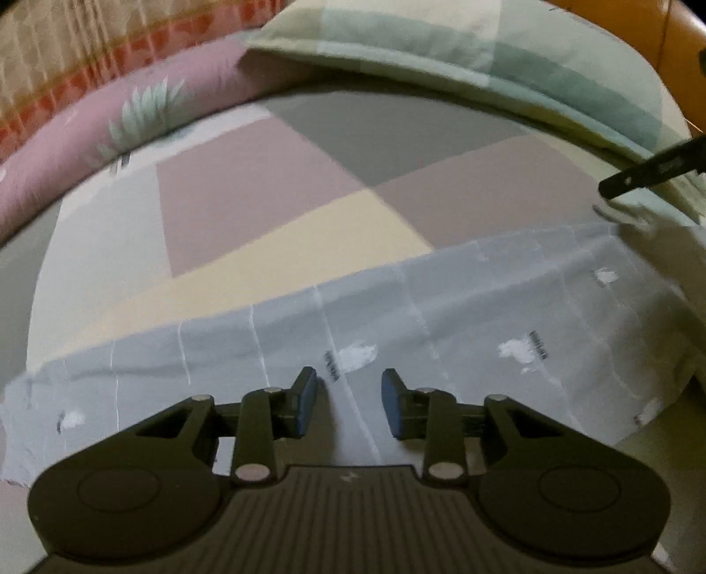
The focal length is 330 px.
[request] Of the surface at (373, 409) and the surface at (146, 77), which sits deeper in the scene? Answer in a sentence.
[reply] The more distant is the surface at (146, 77).
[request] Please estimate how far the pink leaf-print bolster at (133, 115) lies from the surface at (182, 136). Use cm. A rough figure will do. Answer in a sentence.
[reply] The distance is about 10 cm.
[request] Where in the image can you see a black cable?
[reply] I can't tell, because I don't see any black cable.
